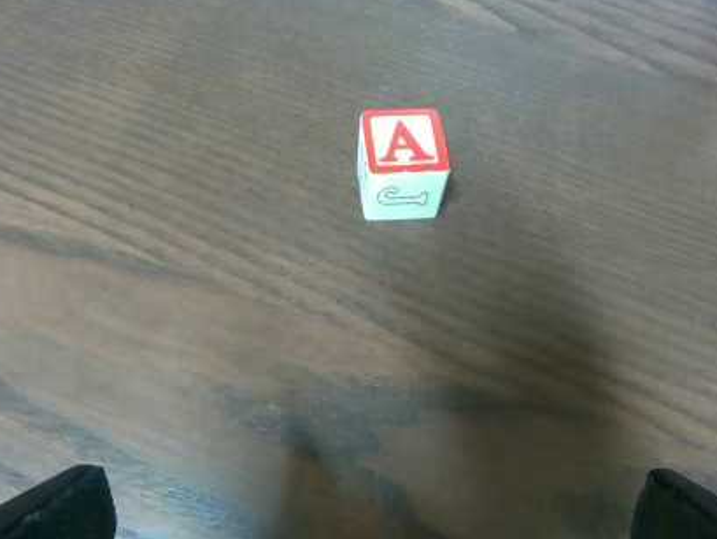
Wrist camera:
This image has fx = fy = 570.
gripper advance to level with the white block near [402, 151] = 0.136 m.
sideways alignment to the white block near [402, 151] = Right: 0.012 m.
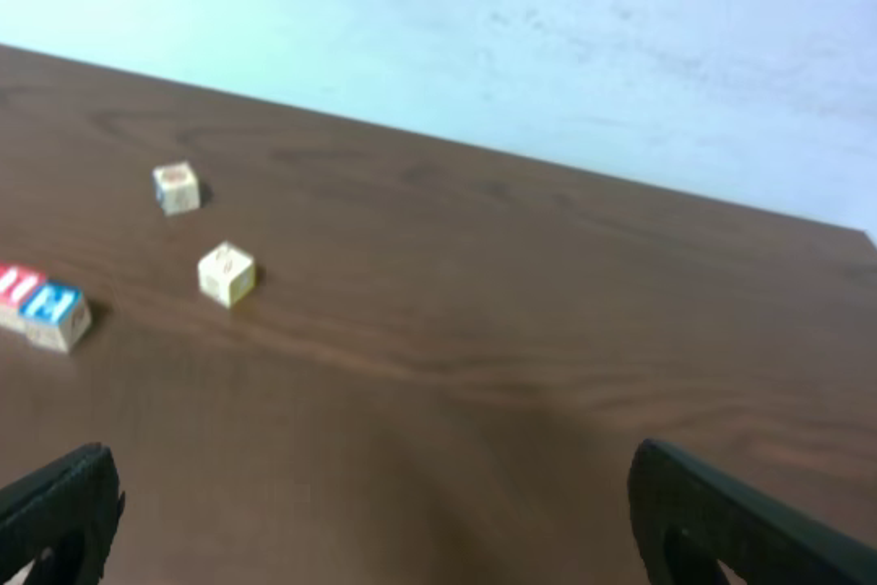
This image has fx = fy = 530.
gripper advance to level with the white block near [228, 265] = 0.290 m.
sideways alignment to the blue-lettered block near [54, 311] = Left: 0.203 m.
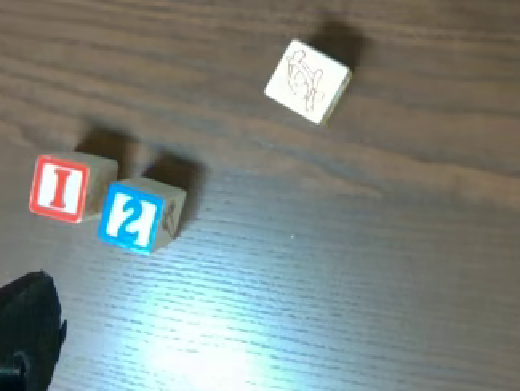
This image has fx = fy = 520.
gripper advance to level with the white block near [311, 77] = 0.156 m.
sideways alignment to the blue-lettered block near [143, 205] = Left: 0.080 m.
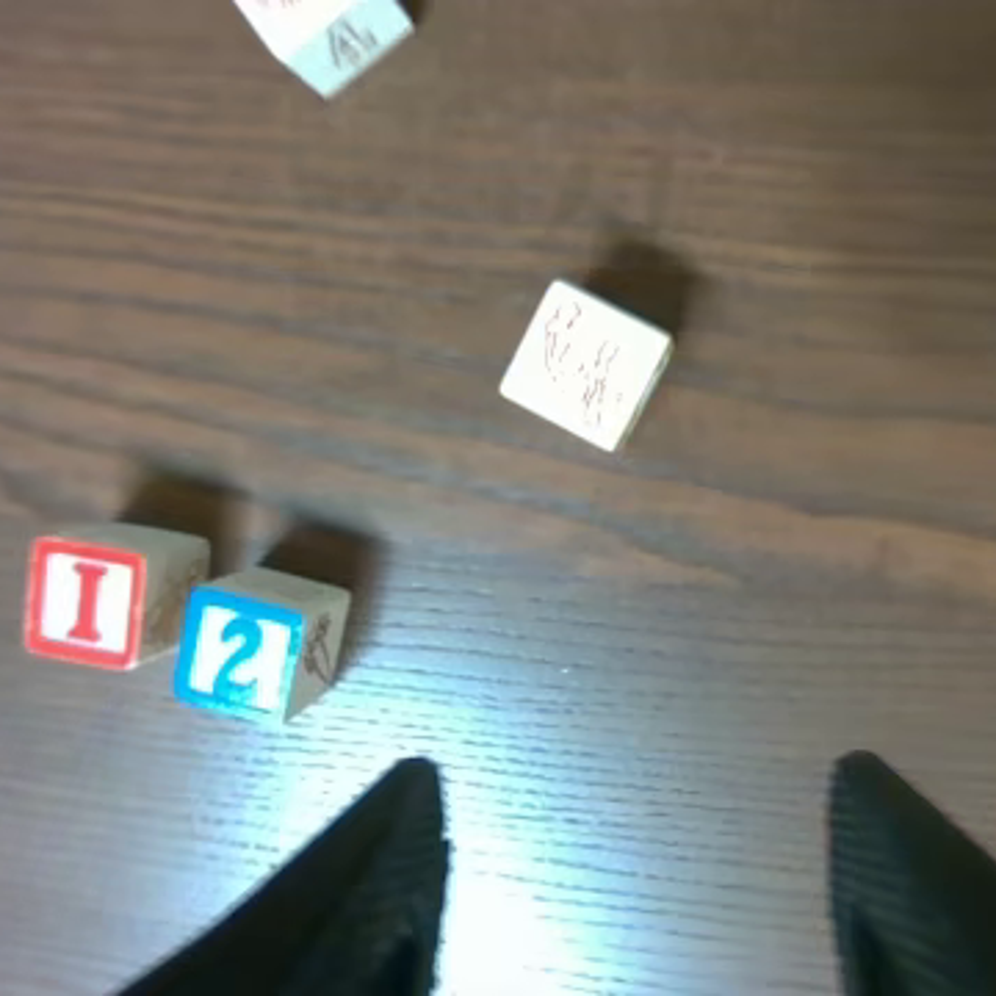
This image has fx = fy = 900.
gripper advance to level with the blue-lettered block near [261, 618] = 0.112 m.
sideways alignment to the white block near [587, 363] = Left: 0.009 m.
